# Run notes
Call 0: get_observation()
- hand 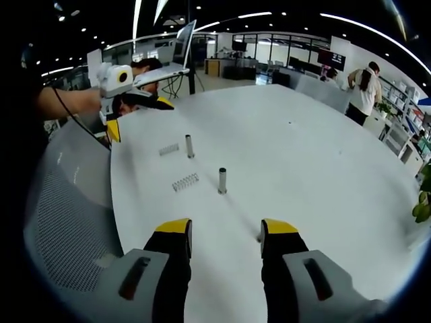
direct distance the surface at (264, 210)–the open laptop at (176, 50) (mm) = 861
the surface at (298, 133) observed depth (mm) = 429
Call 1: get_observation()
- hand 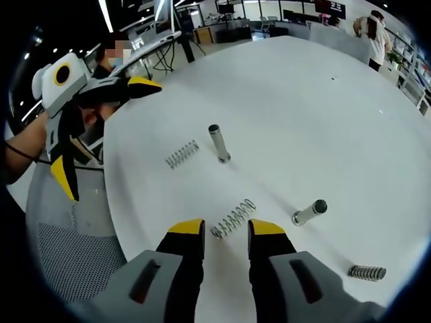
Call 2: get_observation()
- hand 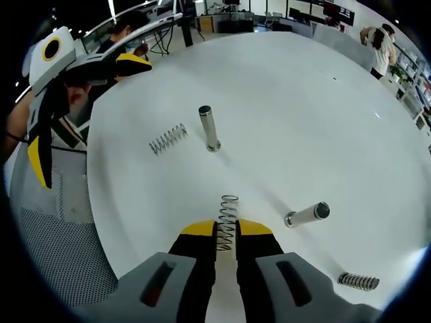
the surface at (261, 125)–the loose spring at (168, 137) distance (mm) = 125
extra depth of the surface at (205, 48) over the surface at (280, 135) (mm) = 212
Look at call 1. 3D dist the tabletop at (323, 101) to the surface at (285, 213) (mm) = 232
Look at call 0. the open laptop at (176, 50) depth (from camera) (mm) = 606
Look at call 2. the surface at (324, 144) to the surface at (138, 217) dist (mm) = 250
